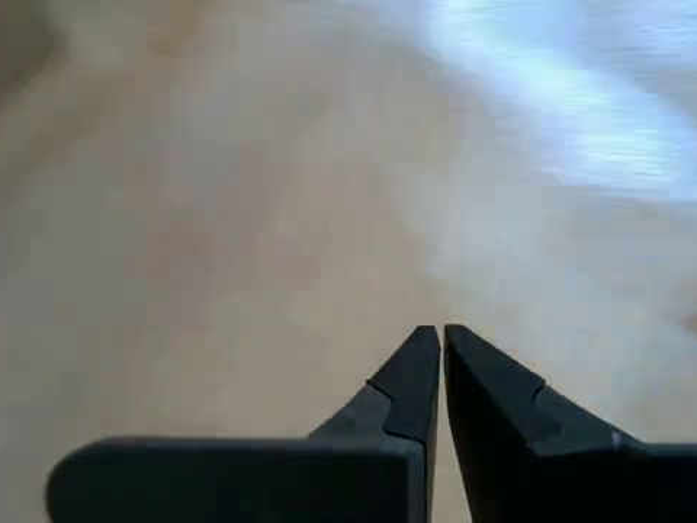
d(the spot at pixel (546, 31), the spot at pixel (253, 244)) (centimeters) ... 28.4
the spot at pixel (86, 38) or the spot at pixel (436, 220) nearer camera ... spot at pixel (436, 220)
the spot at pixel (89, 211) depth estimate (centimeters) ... 24.9
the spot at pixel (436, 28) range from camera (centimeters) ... 34.2
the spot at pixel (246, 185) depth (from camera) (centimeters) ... 26.0
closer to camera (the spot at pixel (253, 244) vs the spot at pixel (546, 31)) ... spot at pixel (253, 244)
